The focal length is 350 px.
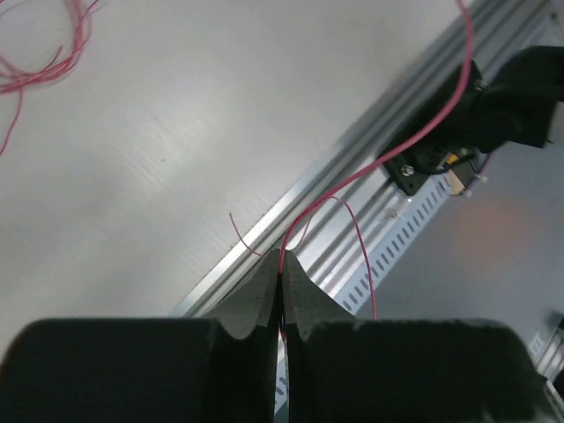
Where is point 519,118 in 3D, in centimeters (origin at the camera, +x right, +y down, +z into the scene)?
(23.0, -9.7, 31.3)

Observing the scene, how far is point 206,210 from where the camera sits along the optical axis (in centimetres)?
32.7

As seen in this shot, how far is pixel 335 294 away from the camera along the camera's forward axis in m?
0.398

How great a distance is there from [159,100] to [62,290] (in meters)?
0.178

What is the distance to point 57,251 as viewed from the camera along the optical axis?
280 mm

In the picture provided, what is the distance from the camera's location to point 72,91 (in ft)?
0.892

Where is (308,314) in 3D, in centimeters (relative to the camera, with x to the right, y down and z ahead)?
(0.8, 2.1, 8.0)

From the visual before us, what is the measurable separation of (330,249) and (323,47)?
0.219 meters

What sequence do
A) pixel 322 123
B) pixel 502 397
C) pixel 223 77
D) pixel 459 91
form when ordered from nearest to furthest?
pixel 502 397, pixel 223 77, pixel 322 123, pixel 459 91

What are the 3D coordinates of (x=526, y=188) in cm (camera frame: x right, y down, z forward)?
(39.9, -5.4, 52.9)

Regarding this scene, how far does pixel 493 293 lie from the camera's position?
523 mm

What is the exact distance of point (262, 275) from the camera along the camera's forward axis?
0.362 ft

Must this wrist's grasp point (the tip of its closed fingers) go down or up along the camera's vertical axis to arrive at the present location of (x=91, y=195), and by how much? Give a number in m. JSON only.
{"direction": "up", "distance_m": 0.039}

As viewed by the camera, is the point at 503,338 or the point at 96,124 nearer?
the point at 503,338

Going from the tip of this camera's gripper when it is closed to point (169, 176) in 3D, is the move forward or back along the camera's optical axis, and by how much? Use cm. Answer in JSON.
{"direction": "forward", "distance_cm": 16.0}

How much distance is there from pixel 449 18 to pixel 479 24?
0.059 m

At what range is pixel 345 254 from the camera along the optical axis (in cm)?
39.8

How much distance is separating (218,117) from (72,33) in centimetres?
12.8

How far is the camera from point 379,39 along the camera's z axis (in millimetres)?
389

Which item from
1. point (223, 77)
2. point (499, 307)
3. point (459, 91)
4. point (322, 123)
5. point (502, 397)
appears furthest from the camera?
point (499, 307)

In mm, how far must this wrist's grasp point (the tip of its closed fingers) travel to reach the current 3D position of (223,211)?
192

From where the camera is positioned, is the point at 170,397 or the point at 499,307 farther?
the point at 499,307

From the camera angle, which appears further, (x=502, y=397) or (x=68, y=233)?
(x=68, y=233)

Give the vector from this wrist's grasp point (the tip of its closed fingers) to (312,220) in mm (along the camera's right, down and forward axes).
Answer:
(43, -18, 226)

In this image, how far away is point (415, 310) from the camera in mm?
461

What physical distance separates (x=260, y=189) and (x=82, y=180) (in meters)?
0.156

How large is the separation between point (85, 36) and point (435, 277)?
1.562ft
